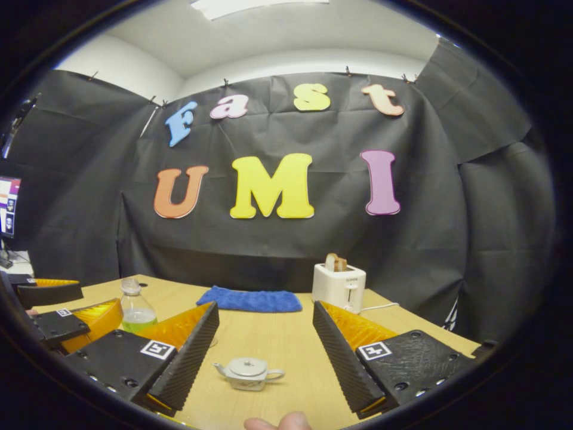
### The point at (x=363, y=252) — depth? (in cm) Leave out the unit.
70.9

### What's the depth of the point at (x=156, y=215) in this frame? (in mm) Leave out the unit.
802

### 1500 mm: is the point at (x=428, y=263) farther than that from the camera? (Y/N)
N.

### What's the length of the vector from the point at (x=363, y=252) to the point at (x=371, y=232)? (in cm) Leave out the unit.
9.5

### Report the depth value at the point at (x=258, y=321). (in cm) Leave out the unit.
46.7

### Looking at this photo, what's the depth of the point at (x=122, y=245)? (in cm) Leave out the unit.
76.4

